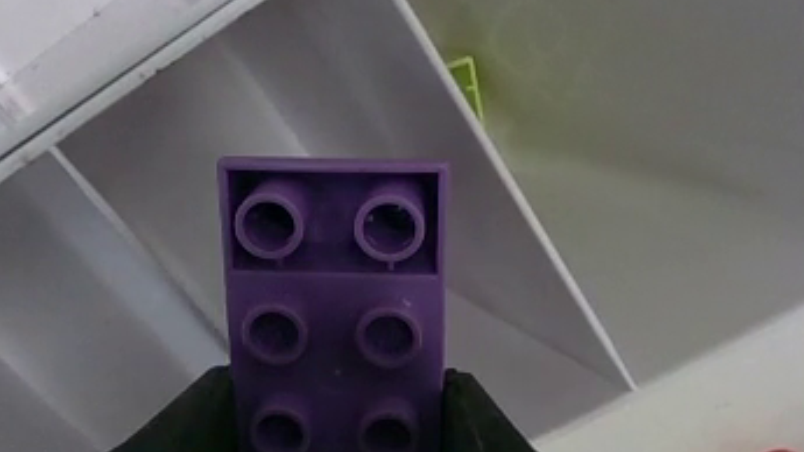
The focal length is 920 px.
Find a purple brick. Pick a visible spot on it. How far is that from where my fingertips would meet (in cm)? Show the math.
Where the fingertips would meet: at (338, 390), depth ≈ 14.9 cm
Purple brick: at (332, 238), depth ≈ 13.1 cm
Forward = object depth - fingertip depth = 13.1 - 14.9 = -1.8 cm
Right of the fingertips ≈ 0.0 cm
Down from the fingertips ≈ -2.4 cm
Total distance = √(forward² + right² + down²) = √((-1.8)² + 0.0² + (-2.4)²) = 3.0 cm
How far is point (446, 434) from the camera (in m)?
0.127
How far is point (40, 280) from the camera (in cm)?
22.5
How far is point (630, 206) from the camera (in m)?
0.205
